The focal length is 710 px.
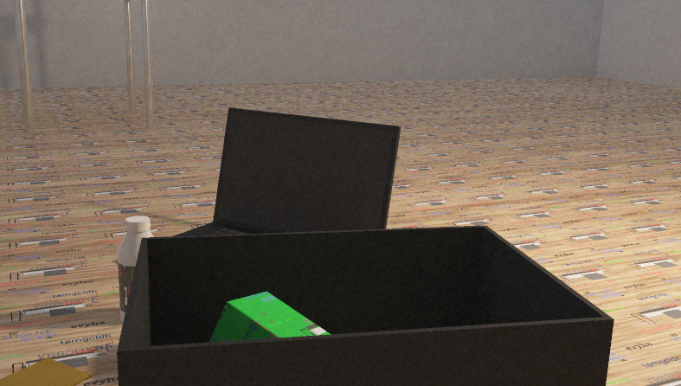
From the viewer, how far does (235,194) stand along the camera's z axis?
4.357ft

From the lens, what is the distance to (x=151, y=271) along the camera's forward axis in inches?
29.35

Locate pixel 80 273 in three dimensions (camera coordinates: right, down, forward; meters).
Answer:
(-0.403, 0.125, 1.103)

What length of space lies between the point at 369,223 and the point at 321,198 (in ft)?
0.334

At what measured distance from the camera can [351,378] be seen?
535 millimetres

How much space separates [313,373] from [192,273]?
26.9 cm

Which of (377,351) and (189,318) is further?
(189,318)

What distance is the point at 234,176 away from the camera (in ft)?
4.365

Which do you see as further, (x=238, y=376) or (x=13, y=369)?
(x=13, y=369)

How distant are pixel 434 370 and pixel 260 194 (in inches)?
31.34

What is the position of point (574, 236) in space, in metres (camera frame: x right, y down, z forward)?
(0.443, 0.083, 1.356)

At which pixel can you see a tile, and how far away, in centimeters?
[40, 381], 77.9 centimeters

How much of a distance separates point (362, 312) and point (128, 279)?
318 millimetres

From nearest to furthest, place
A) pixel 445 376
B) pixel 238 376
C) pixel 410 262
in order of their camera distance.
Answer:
pixel 238 376 → pixel 445 376 → pixel 410 262

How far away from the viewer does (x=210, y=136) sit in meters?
2.330

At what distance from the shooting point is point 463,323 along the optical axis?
83.4 cm

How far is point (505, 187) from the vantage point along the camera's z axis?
1.734 m

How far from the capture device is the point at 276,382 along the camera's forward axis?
52.3 centimetres
